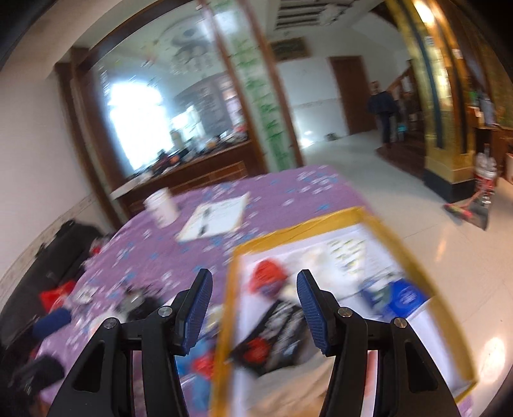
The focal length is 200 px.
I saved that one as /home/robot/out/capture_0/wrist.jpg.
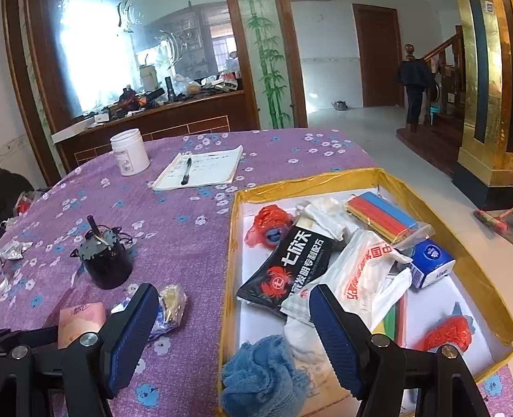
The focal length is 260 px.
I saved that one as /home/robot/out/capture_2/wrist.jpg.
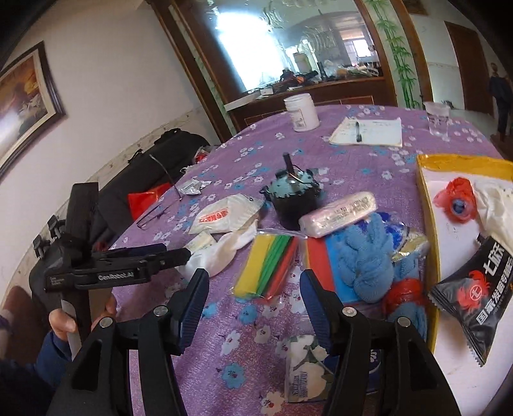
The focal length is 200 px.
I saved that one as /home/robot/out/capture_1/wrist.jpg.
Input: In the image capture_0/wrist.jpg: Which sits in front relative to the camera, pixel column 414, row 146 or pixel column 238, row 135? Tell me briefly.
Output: Pixel column 238, row 135 is closest.
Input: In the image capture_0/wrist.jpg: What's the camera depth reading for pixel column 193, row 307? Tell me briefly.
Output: 8.1 centimeters or so.
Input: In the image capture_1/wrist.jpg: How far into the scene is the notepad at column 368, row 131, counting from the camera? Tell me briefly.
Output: 38.8 centimeters, roughly.
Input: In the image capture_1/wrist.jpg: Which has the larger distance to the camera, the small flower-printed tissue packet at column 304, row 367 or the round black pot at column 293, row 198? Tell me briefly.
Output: The round black pot is further.
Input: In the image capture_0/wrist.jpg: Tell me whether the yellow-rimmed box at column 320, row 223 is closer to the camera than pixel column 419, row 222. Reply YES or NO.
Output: YES
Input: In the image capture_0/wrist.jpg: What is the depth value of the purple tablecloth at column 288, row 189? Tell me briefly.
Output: I'd estimate 56.8 centimeters.
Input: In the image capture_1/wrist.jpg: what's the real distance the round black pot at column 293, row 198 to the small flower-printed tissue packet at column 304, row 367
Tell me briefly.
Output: Looks like 16.8 centimeters.
